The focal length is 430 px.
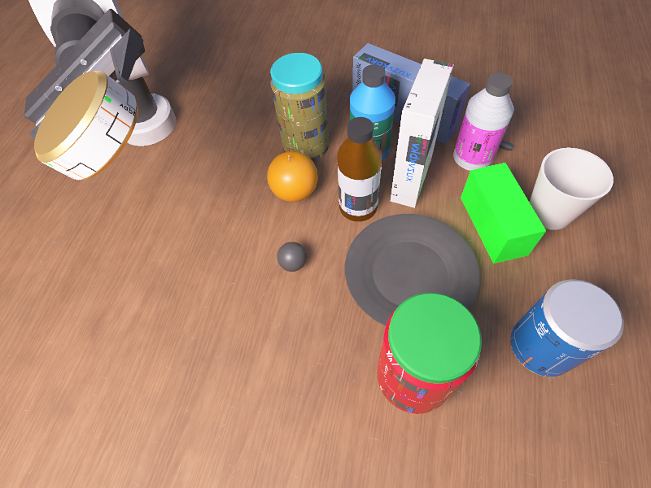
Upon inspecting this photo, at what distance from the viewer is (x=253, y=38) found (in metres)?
0.851

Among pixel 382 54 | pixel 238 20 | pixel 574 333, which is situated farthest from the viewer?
pixel 238 20

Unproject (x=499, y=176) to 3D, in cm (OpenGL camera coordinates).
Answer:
(23.0, 8.9, -56.7)

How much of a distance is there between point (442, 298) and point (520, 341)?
15.9 cm

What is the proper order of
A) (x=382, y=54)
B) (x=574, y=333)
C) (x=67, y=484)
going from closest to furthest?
(x=574, y=333), (x=67, y=484), (x=382, y=54)

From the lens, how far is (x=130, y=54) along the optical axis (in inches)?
13.97

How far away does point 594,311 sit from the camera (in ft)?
1.367

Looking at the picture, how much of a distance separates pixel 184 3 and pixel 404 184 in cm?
69.3

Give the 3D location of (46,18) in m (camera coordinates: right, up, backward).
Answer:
(-0.300, 0.243, -0.460)

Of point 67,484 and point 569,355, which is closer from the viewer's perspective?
point 569,355

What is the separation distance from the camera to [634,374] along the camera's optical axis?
490 millimetres

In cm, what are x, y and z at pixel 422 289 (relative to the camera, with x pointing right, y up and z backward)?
(12.6, -5.8, -55.3)

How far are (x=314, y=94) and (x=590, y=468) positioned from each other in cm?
53.5

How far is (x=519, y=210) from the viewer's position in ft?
1.767

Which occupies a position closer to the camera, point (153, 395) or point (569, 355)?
point (569, 355)

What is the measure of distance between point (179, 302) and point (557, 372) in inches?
18.23

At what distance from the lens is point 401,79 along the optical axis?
64.0 cm

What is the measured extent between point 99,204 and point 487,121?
1.892 ft

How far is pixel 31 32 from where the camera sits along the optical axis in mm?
902

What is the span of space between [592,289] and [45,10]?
2.098 feet

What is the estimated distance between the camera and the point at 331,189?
0.648 meters

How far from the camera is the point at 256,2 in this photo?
91.6 cm

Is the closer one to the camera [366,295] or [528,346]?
[528,346]
